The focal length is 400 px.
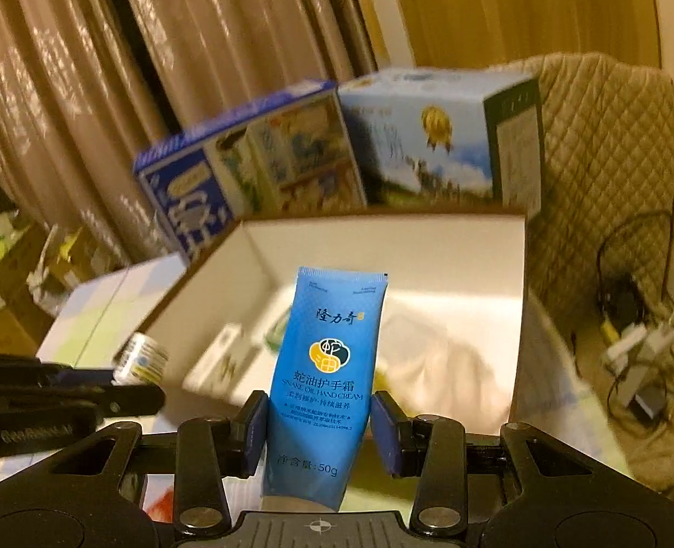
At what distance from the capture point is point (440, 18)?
0.522 meters

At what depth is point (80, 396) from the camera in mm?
154

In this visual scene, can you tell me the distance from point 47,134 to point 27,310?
0.828m

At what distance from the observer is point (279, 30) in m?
1.240

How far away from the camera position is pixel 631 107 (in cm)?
52.3

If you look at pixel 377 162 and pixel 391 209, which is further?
pixel 377 162

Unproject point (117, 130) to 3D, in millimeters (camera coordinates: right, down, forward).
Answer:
(-888, -607, 1426)

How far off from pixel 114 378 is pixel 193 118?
1424 mm

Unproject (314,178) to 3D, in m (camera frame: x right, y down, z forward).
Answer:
(-0.029, -0.131, 0.549)

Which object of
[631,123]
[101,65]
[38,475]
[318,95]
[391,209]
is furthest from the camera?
[101,65]

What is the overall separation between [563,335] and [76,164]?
1865mm

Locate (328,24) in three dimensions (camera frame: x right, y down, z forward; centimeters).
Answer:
(-2.0, -82.7, 116.5)

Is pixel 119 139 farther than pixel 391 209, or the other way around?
pixel 119 139

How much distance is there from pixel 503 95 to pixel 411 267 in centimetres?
21.9

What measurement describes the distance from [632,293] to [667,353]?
23.2 cm

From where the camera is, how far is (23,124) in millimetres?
1330

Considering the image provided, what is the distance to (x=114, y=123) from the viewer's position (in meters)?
1.393

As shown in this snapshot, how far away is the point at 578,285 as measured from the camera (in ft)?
2.299

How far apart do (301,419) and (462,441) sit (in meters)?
0.071

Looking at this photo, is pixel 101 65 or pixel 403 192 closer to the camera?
pixel 403 192

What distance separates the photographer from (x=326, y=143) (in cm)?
52.9

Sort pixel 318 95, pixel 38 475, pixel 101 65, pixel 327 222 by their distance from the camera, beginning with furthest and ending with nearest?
pixel 101 65 → pixel 318 95 → pixel 327 222 → pixel 38 475

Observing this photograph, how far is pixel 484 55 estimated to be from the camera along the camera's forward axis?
0.552 m
